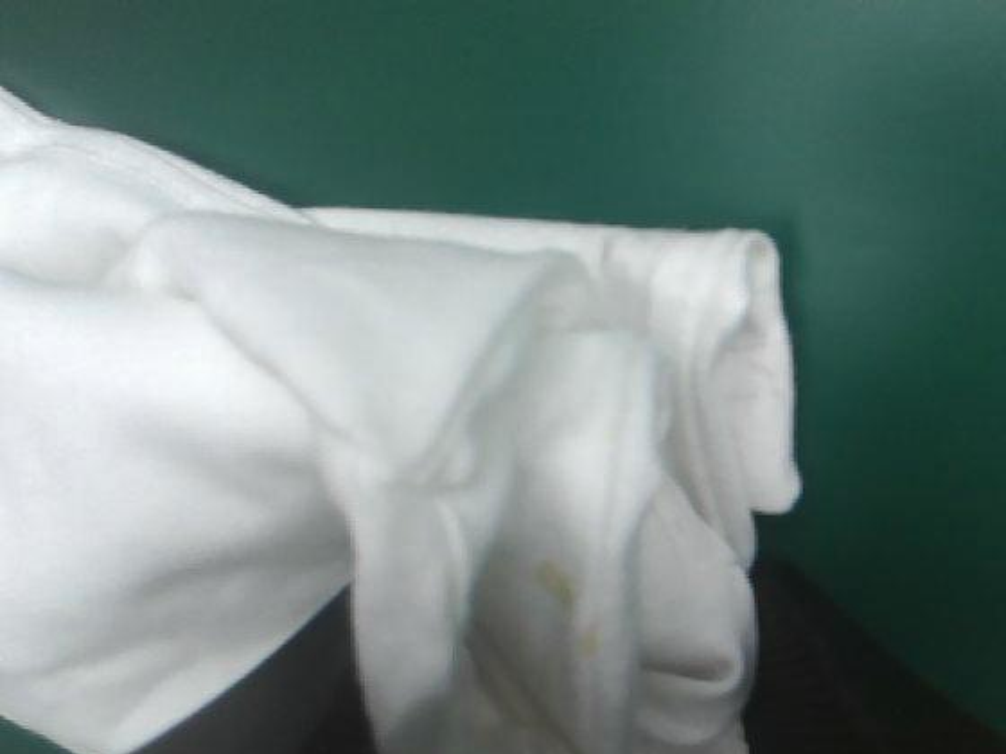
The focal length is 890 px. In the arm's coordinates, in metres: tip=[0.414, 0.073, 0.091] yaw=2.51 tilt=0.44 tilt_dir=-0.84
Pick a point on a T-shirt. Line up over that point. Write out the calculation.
T-shirt: at (539, 447)
Spot straight below the gripper: (582, 622)
Offset right in the picture ≈ 0.000 m
Offset up in the picture ≈ 0.029 m
Picture right, in the arm's axes = (cos(yaw), sin(yaw)) = (cos(2.51), sin(2.51)) = (-0.807, 0.590)
Picture up, in the arm's axes = (-sin(yaw), cos(yaw)) = (-0.590, -0.807)
Move = offset right × picture right + offset up × picture up = 0.000 × (-0.807, 0.590) + 0.029 × (-0.590, -0.807) = (-0.017, -0.023) m
Goal = tip + move = (0.414, 0.073) + (-0.017, -0.023) = (0.397, 0.050) m
Length of the move = √((-0.017)² + (-0.023)²) = 0.029 m
Lined up before moving (within 0.02 m)? 0.029 ≥ 0.02, so no
